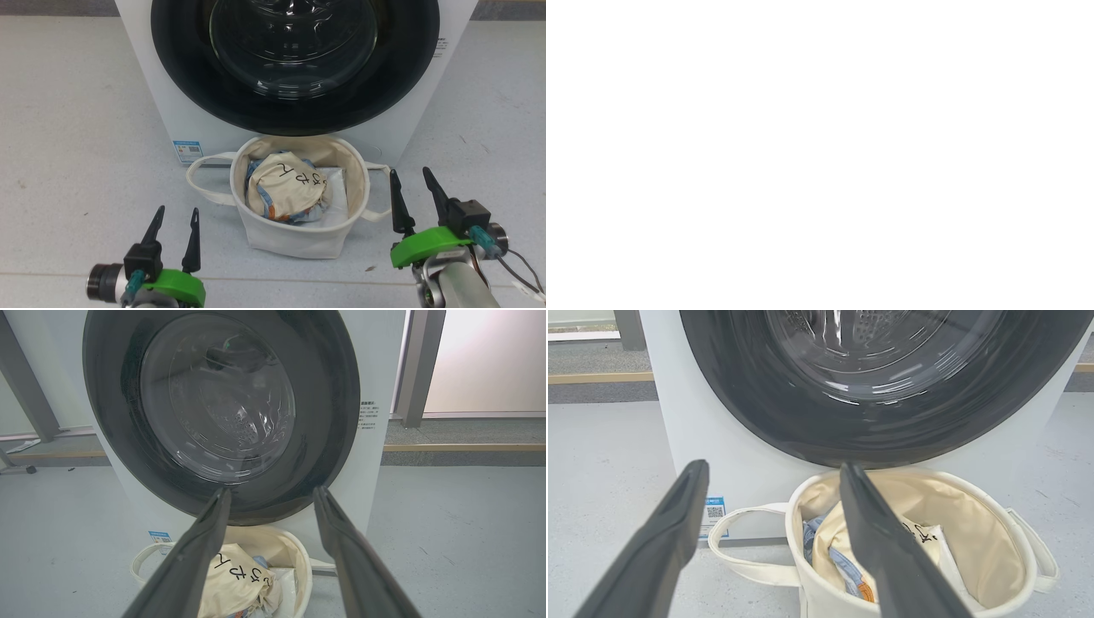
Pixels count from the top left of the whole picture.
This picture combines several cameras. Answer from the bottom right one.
Along the viewing direction, how far away is the spot at (1021, 576)?
1: 422 mm 2: 595 mm
1
How far does the spot at (755, 595) lie from the point of view of this shot?
1: 1543 mm 2: 577 mm 3: 943 mm
2
distance camera the spot at (562, 597)
1: 2558 mm 2: 910 mm 3: 543 mm 4: 1526 mm
3
Could you estimate how far the spot at (990, 553) is from the camera?
1: 1728 mm 2: 495 mm 3: 1139 mm 4: 751 mm
2
